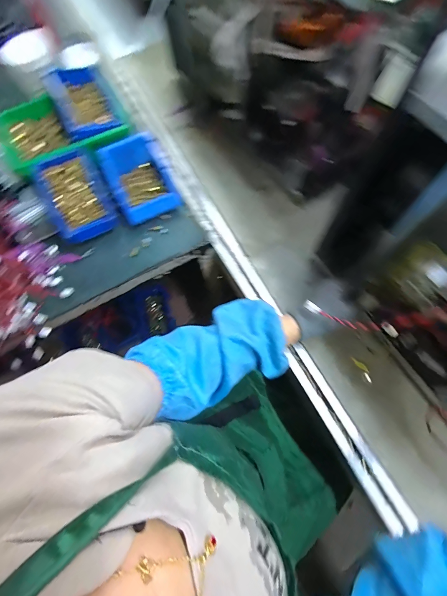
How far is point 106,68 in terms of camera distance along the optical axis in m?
0.723

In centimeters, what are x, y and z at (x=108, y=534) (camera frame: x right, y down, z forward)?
(-6.9, 14.1, 16.5)

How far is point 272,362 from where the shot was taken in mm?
379

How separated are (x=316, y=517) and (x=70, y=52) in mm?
1179

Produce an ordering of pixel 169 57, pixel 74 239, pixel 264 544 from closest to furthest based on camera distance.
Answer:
pixel 264 544, pixel 74 239, pixel 169 57

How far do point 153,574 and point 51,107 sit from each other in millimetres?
795

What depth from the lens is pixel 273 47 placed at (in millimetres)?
444

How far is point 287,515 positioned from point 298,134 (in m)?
0.675

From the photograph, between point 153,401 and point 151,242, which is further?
point 151,242

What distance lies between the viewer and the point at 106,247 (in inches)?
21.55

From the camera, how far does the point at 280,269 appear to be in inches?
21.48

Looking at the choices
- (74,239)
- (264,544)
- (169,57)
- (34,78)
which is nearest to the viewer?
(264,544)

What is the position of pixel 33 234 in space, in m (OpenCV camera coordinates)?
(-0.383, -0.128, 0.556)

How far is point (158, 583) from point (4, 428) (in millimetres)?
137

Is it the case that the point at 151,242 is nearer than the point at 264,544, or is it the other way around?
the point at 264,544

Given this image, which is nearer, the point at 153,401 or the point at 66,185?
the point at 153,401

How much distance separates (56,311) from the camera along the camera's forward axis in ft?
1.659

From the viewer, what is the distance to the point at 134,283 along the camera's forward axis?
0.534m

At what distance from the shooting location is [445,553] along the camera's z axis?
25.5 centimetres

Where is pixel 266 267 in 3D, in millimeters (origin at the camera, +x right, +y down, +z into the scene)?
(86, -60, 549)

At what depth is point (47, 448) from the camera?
178mm

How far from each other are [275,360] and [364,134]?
43.2 centimetres

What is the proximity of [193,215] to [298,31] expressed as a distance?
0.331 m
